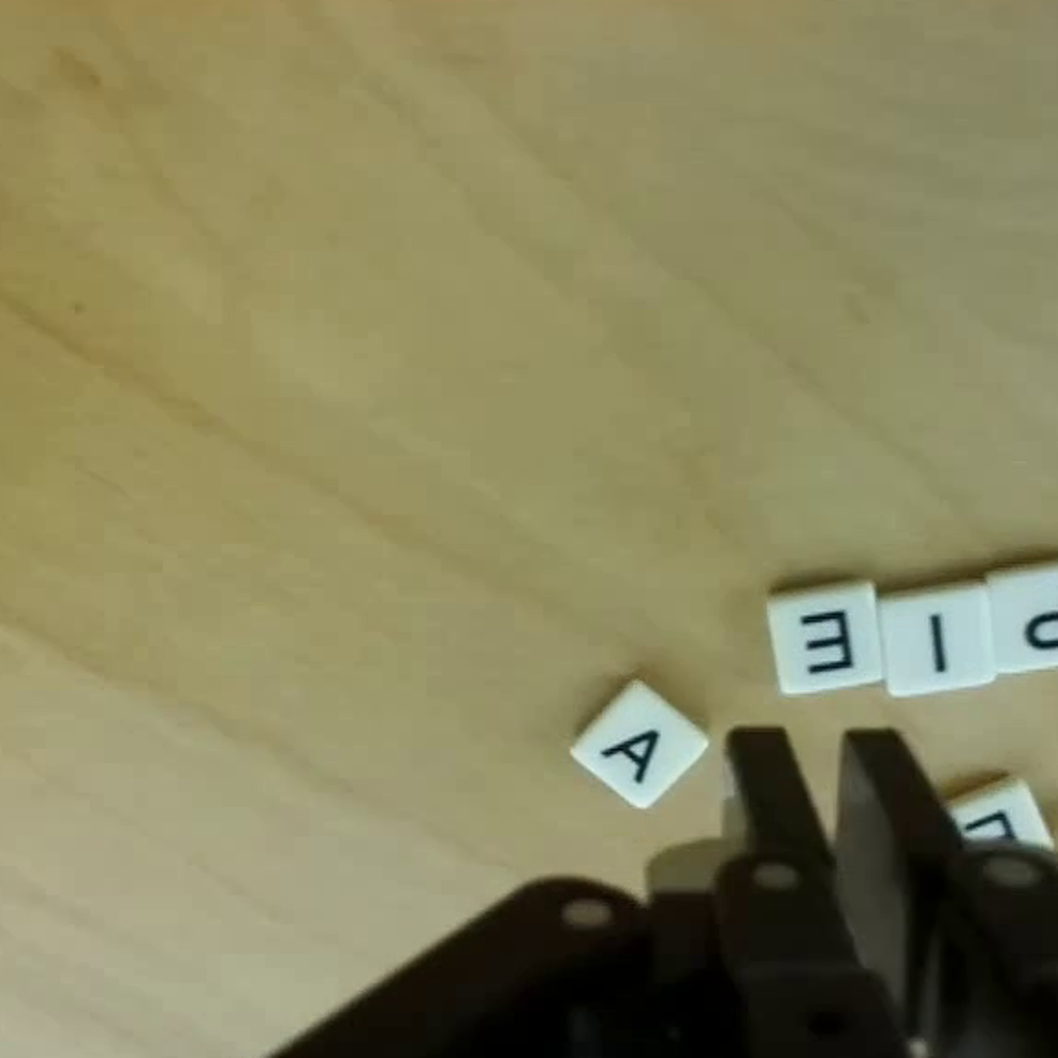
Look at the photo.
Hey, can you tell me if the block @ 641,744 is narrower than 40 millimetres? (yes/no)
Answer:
yes
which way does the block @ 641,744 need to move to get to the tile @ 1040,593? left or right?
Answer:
right
